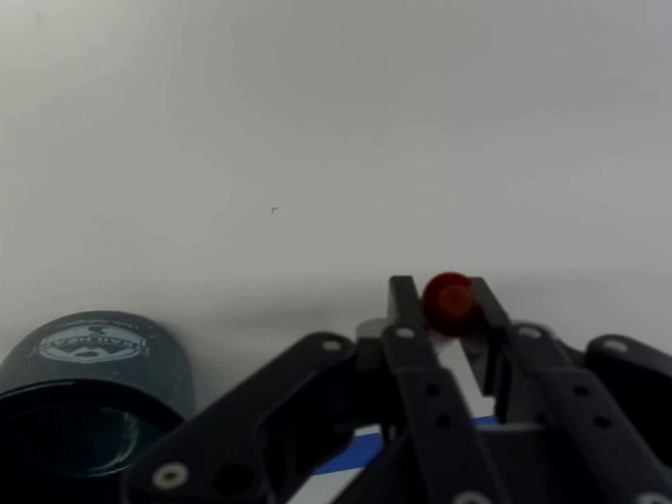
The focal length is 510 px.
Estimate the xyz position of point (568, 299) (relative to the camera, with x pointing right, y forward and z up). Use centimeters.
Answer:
(16.3, 36.0, -3.4)

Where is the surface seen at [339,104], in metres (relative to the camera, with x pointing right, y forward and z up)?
(0.002, 0.281, 0.081)

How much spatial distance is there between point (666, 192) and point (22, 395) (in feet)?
1.316

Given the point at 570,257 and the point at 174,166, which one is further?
the point at 570,257

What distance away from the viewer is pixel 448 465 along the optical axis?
2.97 inches

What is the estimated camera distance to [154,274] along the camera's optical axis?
27.2 cm

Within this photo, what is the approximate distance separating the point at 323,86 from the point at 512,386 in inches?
7.95

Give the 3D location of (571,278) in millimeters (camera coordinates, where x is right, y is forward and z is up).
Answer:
(164, 357, -19)

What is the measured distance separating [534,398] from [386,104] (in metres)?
0.218

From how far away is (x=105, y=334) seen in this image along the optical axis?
0.767 ft

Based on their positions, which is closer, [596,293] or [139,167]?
[139,167]

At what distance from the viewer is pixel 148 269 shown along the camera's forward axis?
271mm

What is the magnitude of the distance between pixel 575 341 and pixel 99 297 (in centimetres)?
31.6

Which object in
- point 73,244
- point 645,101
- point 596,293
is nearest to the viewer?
point 73,244

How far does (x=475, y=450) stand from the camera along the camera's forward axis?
0.079m

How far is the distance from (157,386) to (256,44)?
0.564 feet

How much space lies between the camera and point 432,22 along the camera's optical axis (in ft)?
0.941

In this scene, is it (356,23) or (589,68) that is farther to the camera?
(589,68)

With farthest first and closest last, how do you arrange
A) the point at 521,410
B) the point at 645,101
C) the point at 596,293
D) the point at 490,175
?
the point at 596,293 > the point at 645,101 > the point at 490,175 > the point at 521,410

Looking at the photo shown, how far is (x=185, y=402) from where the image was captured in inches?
8.60

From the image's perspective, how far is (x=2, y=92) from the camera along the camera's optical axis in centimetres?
23.5

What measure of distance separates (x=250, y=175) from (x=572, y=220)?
8.59 inches

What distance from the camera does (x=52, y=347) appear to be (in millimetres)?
218
